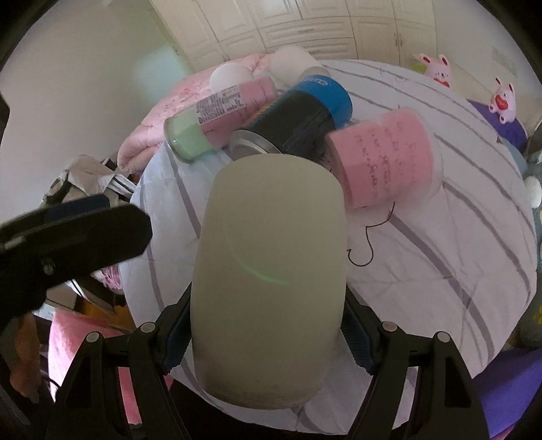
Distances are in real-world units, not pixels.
distance between the spot at [420, 330] and the spot at [104, 212] ... 16.0 centimeters
lens-to-spot at [343, 375] distance ... 9.3 centimeters
sensor-to-spot at [104, 212] distance ... 5.1 centimeters
the spot at [303, 61] depth from viewpoint ... 20.5 centimeters
depth at the spot at [146, 283] ... 16.8 centimeters
the spot at [343, 375] to the spot at [146, 283] dist ... 17.7 centimeters
the spot at [224, 335] observed depth ... 7.0 centimeters
Euclidean distance the spot at [224, 335] to the spot at [303, 61] ... 30.2 centimeters
